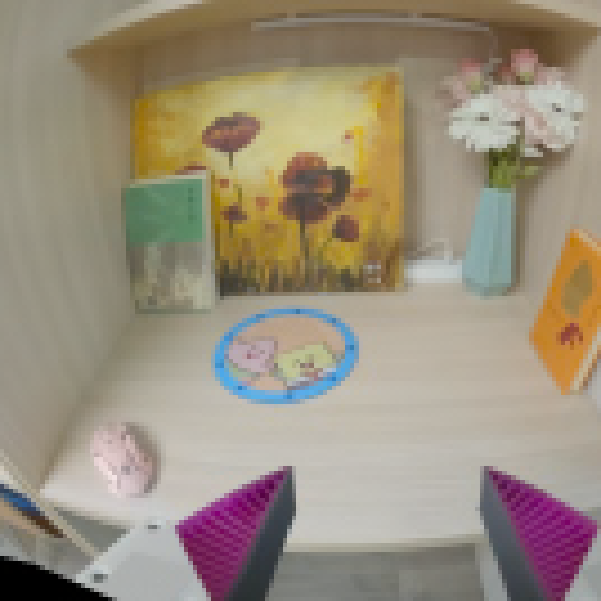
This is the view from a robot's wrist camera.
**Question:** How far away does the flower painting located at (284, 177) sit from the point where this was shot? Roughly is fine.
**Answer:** About 65 centimeters.

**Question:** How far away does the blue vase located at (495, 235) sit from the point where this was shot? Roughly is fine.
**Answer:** About 59 centimeters.

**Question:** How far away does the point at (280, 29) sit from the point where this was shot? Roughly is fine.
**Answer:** About 58 centimeters.

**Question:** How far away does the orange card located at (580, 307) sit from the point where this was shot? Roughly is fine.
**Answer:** About 41 centimeters.

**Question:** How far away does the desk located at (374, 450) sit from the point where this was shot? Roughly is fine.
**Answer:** About 42 centimeters.

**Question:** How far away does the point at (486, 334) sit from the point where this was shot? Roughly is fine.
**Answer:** About 57 centimeters.

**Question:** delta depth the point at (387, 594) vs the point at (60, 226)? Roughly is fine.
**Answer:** I'd say 37 centimeters.

